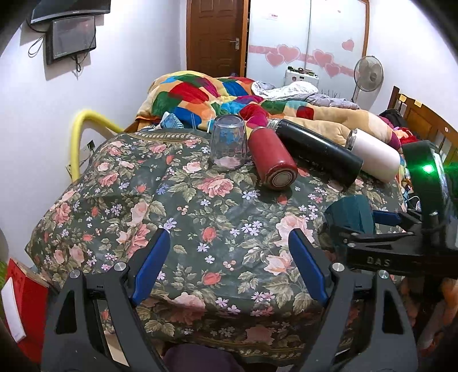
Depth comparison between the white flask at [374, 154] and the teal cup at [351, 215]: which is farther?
The white flask.
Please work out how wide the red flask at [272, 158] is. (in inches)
2.3 inches.
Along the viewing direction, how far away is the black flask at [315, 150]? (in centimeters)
29.6 centimeters.
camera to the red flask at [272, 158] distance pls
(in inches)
10.1 inches.
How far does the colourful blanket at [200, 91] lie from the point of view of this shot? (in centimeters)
70.6 centimeters.
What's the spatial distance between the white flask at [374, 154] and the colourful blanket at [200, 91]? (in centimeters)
71.0 centimeters.
